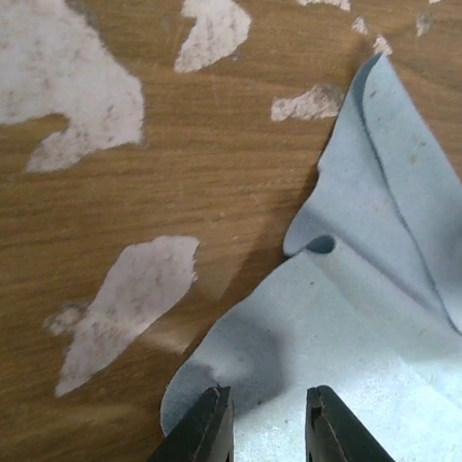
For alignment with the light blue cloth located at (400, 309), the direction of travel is right.
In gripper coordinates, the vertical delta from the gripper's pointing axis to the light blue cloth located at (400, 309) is 0.9 cm up.
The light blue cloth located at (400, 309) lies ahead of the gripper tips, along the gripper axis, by 3.0 cm.
